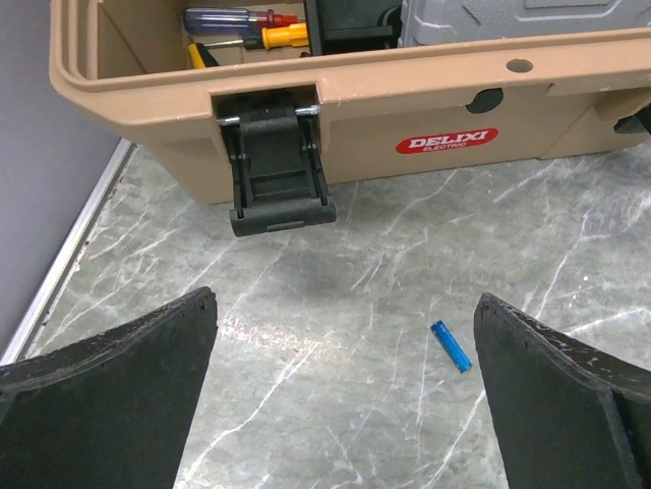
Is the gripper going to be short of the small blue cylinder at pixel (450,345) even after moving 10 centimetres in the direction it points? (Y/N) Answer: N.
